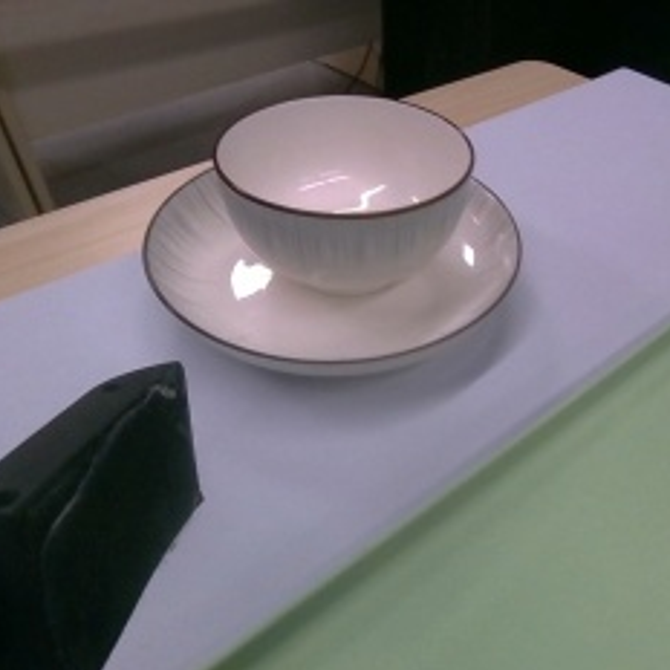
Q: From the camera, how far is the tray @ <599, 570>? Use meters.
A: 0.218 m
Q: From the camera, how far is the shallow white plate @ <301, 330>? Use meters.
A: 0.297 m
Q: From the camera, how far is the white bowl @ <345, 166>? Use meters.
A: 0.325 m
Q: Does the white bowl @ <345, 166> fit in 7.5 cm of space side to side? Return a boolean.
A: false
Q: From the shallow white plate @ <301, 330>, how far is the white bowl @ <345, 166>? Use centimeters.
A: 9.2 cm
